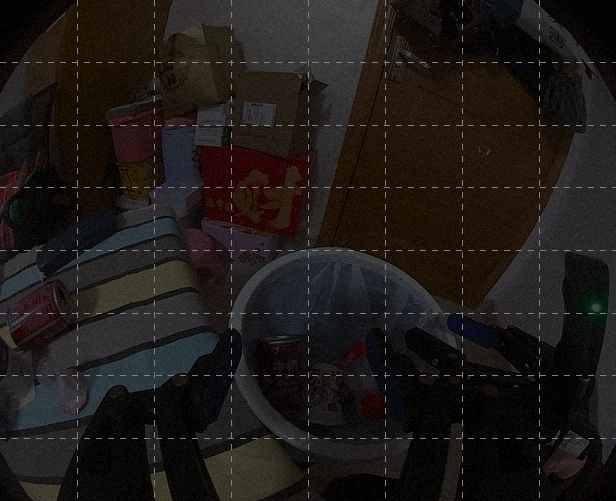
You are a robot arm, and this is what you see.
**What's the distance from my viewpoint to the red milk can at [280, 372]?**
9.1 inches

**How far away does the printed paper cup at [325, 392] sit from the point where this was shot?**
10.0 inches

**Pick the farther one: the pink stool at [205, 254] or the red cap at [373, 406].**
the pink stool

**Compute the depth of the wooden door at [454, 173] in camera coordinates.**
26.2 inches

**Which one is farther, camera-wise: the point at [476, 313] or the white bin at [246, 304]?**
the point at [476, 313]

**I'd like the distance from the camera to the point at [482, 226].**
29.4 inches

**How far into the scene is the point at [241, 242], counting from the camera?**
35.3 inches

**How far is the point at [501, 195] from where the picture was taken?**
25.3 inches

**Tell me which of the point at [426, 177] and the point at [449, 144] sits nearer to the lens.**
the point at [449, 144]

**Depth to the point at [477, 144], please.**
22.3 inches

